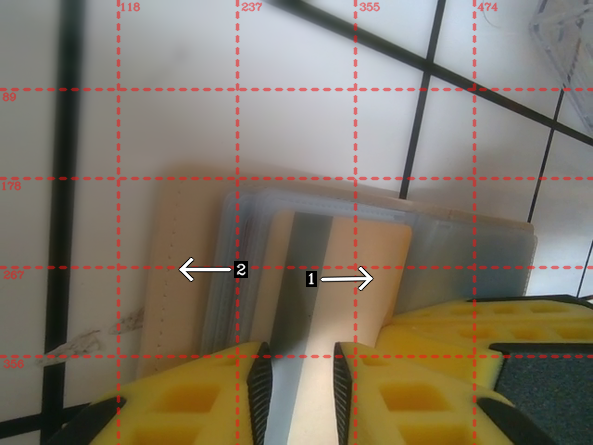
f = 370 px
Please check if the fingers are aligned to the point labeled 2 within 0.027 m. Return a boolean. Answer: false
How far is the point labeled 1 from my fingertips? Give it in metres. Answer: 0.033 m
